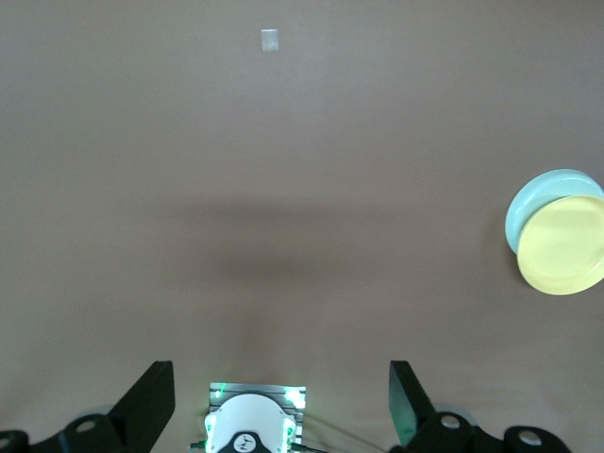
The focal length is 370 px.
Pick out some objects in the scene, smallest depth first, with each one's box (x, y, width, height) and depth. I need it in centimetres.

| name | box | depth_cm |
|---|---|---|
| light blue plate | [505, 169, 99, 84] | 61.7 |
| yellow plate | [517, 195, 87, 99] | 65.0 |

